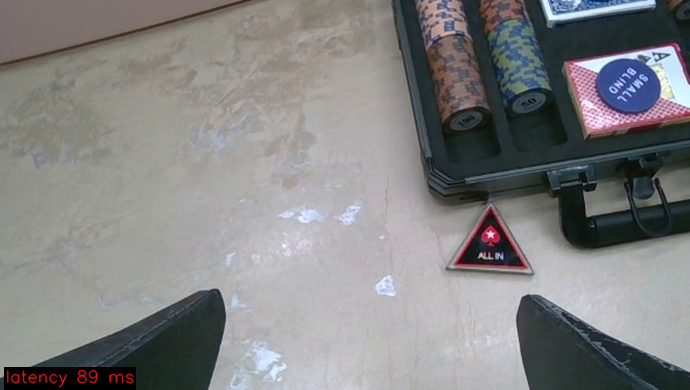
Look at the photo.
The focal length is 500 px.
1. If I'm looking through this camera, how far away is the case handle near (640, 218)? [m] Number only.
0.367
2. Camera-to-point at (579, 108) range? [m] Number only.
0.369
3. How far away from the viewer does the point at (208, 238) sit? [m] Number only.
0.443
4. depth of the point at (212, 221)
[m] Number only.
0.448
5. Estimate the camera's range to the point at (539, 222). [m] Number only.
0.402
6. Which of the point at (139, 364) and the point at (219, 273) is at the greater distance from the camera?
point at (219, 273)
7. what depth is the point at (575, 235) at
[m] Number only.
0.375
